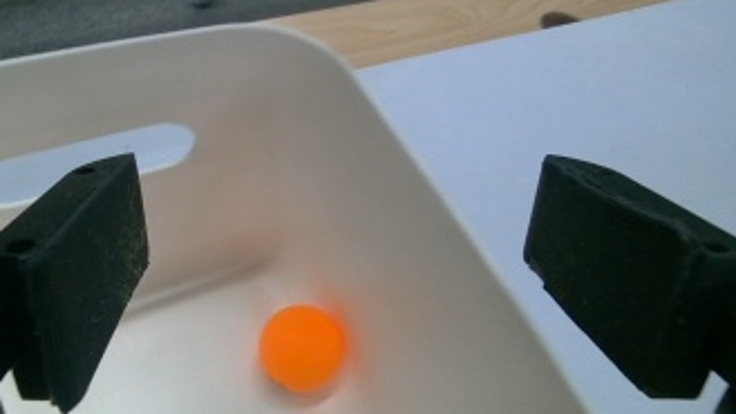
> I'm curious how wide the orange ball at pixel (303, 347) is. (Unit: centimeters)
My estimate is 4.0 cm.
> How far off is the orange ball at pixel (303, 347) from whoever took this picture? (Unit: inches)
About 9.2 in.
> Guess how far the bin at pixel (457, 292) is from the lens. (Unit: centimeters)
I'd estimate 13.9 cm.
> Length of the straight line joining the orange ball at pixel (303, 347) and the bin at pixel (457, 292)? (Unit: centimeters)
Straight line: 11.2 cm.
